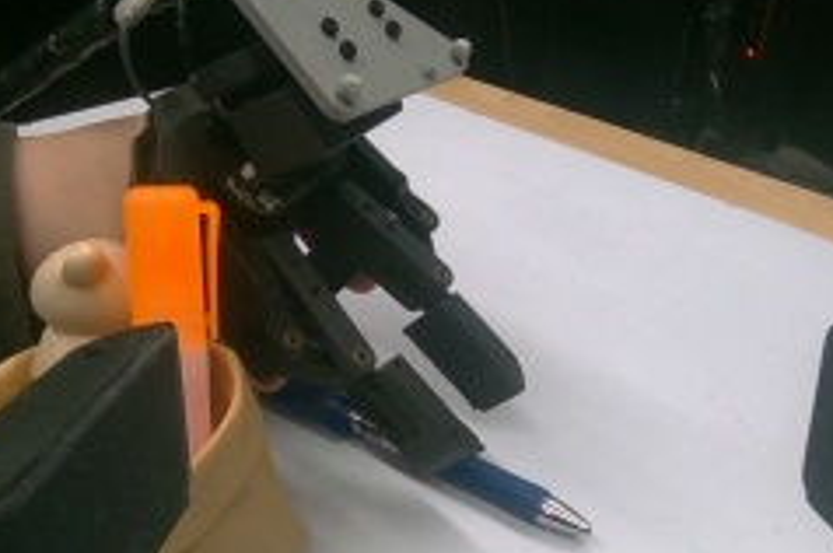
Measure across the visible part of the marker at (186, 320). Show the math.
Physical span ~ 1.8 cm
Edge pixels: (134, 320), (215, 320)
Span in pixels = 215 - 134 = 81 px
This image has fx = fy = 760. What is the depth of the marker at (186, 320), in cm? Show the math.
Depth = focal length * physical span / span in pixels = 760 * 1.8 / 81 = 16.9 cm
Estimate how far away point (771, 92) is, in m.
1.969
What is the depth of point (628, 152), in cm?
53.8
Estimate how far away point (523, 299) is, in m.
0.352
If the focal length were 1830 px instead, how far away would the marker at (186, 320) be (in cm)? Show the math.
Depth = focal length * physical span / span in pixels = 1830 * 1.8 / 81 = 40.7 cm
